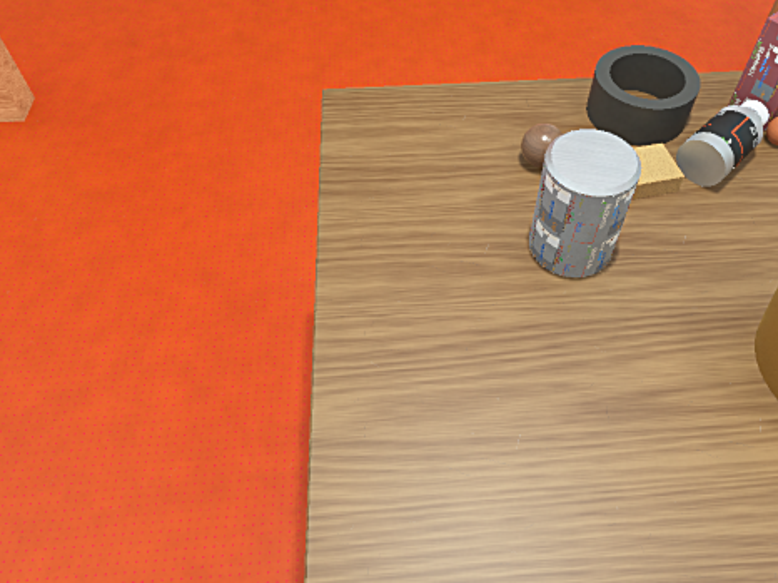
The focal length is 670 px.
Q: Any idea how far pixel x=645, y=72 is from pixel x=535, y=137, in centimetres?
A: 18 centimetres.
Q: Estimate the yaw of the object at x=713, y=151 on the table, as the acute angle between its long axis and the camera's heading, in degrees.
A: 50°.
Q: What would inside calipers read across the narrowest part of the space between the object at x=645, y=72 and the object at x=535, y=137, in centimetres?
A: 6 centimetres.
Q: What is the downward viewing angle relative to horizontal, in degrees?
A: 55°.
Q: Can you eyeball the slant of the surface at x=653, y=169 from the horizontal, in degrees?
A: 0°.
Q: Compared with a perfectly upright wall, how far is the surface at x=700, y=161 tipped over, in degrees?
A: 0°.
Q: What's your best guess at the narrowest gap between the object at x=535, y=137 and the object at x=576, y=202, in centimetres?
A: 5 centimetres.
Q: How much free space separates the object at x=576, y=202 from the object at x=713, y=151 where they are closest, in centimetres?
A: 11 centimetres.
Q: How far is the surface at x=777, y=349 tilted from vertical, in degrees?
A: 5°.
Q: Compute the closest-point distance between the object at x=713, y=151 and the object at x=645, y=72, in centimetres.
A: 2 centimetres.
